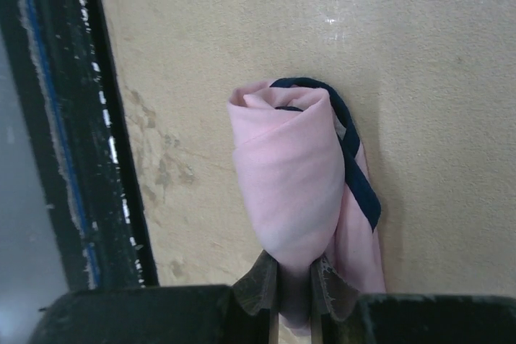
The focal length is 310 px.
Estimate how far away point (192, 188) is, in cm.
19.7
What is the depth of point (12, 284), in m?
0.364
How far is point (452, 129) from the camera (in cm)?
12.0
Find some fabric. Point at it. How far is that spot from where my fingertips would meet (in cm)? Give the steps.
Where the fingertips would meet: at (296, 254), depth: about 14.6 cm
Fabric: at (312, 201), depth: about 11.7 cm
Forward = object depth - fingertip depth = 11.7 - 14.6 = -2.9 cm
Right of the fingertips: about 0.6 cm
Down from the fingertips: about -2.7 cm
Total distance = sqrt(forward^2 + right^2 + down^2) = sqrt((-2.9)^2 + 0.6^2 + (-2.7)^2) = 4.0 cm
